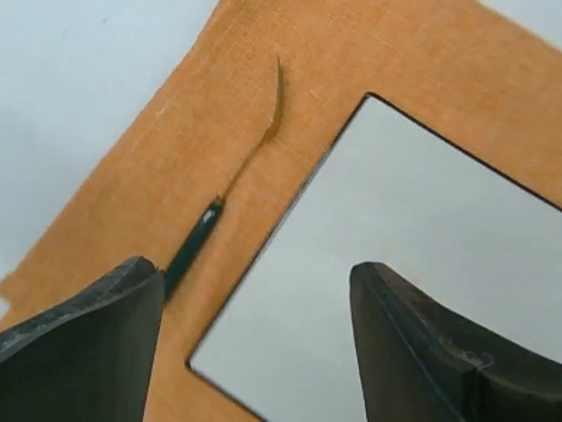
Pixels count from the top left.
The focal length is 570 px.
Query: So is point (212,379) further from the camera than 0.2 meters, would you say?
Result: yep
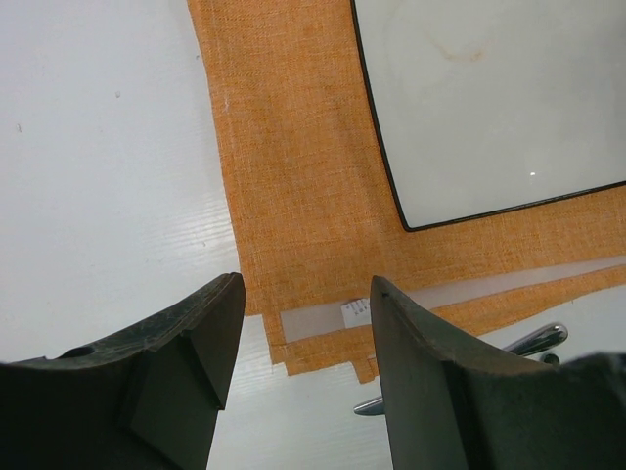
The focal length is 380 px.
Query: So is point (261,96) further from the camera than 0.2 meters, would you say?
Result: yep
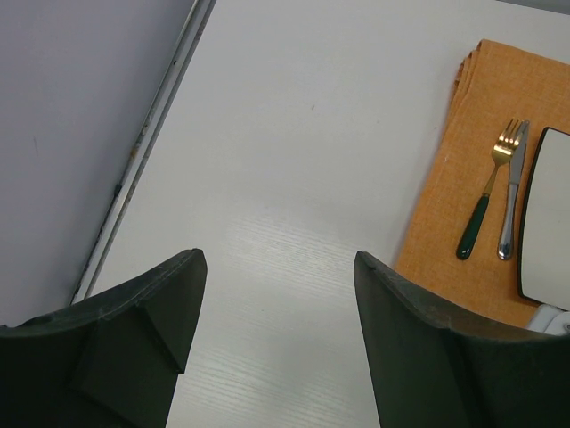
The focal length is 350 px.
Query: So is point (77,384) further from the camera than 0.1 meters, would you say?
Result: nope
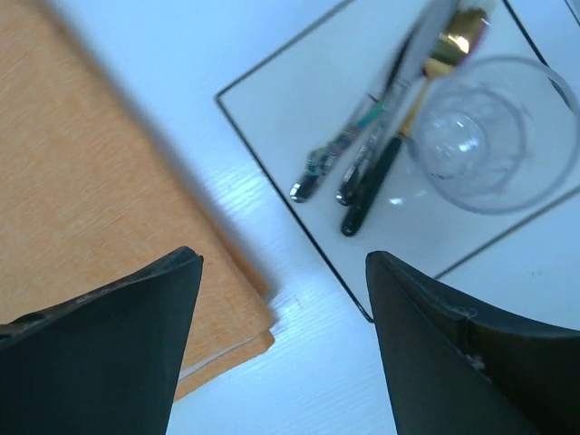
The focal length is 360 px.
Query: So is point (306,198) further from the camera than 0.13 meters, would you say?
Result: yep
